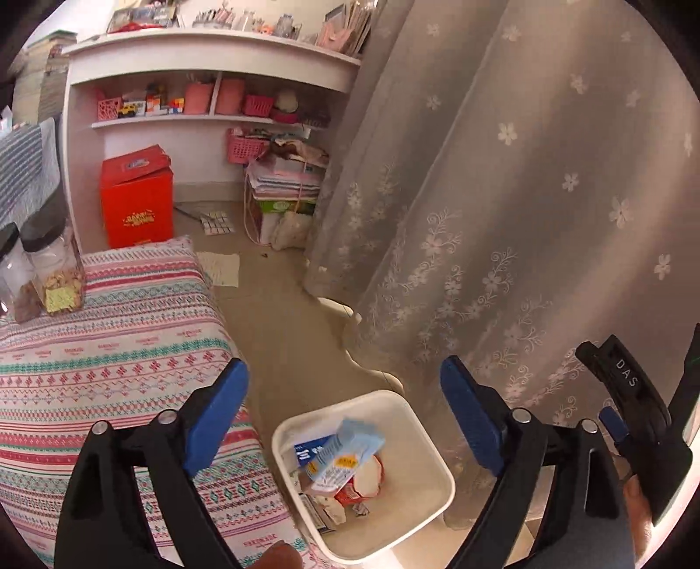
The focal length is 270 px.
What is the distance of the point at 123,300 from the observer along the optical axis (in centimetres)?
34.3

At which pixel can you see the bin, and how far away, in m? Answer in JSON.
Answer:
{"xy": [430, 455], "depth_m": 0.340}

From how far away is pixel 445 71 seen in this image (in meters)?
0.40

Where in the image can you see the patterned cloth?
(109, 342)

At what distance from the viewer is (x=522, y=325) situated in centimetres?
33.0

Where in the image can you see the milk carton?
(345,453)

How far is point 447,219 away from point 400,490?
19.64 inches

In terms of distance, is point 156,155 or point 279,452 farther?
point 156,155

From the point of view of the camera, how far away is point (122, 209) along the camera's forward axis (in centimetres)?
60.3

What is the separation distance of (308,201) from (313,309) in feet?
1.23

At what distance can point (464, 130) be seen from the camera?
35.5cm

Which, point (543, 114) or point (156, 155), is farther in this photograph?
point (156, 155)

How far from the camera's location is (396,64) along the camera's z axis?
0.45 meters

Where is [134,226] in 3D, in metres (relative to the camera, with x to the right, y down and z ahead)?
(-0.694, -0.210, 0.674)

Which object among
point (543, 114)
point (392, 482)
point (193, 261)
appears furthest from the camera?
point (193, 261)

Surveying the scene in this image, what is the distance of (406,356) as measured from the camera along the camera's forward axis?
65.0 centimetres

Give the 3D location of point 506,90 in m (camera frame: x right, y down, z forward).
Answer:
(0.257, -0.315, 0.281)

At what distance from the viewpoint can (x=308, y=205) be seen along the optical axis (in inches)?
35.77

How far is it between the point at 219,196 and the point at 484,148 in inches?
45.44

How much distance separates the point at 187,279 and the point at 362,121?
1.819 feet
